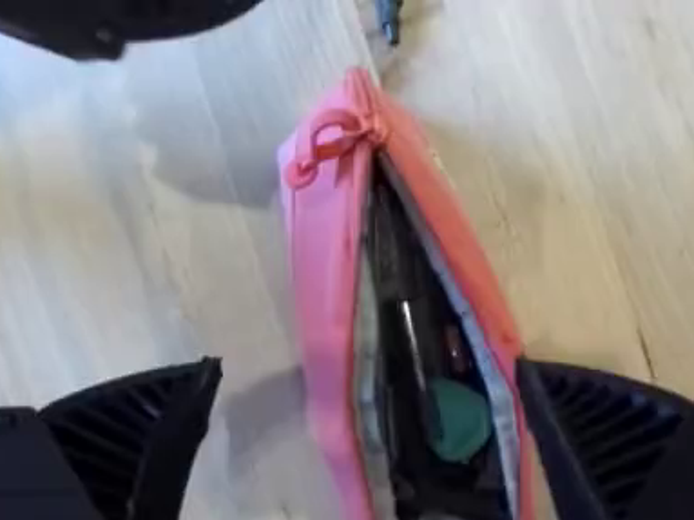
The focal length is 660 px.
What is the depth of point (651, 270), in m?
0.355
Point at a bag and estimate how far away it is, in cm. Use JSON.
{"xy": [412, 345], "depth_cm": 32.1}
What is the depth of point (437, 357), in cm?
32.3
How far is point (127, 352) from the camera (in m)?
0.362
